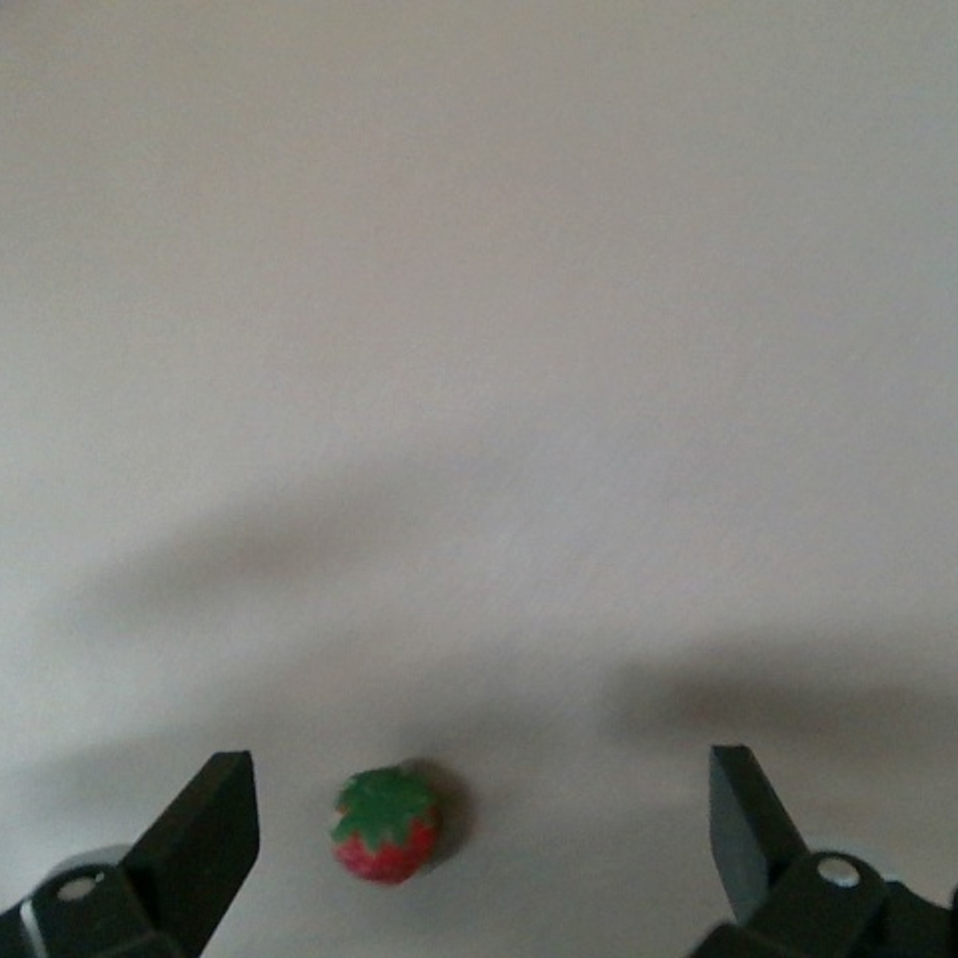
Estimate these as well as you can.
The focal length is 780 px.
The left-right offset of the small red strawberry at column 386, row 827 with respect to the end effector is 33 mm left.
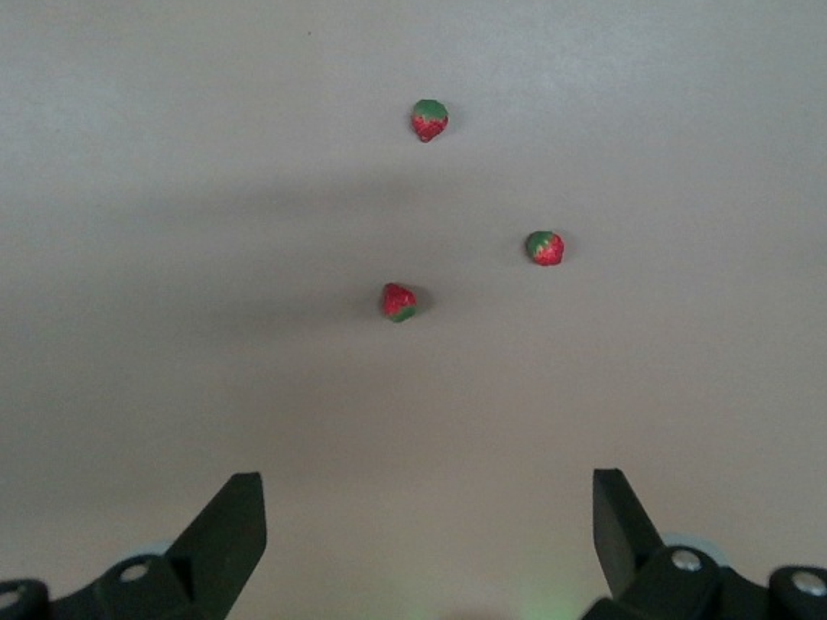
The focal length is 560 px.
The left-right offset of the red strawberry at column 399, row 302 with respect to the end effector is 49 mm left.
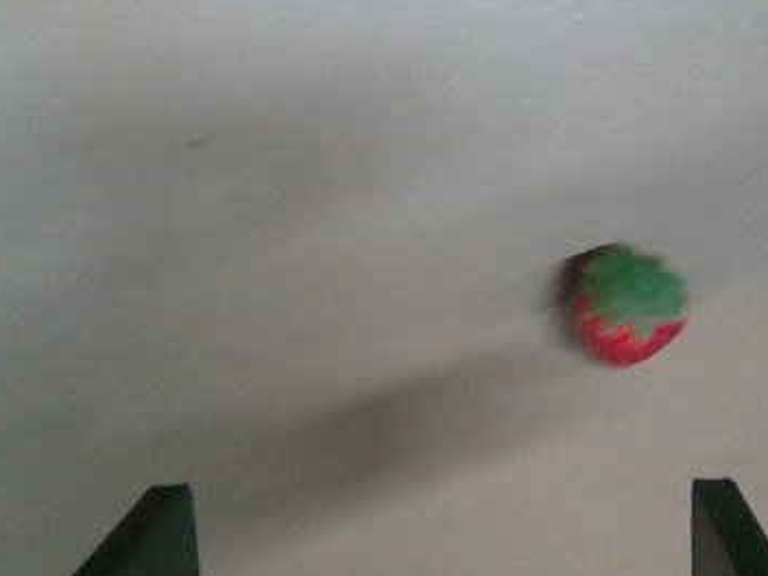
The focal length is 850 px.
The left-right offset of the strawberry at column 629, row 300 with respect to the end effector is 46 mm right.
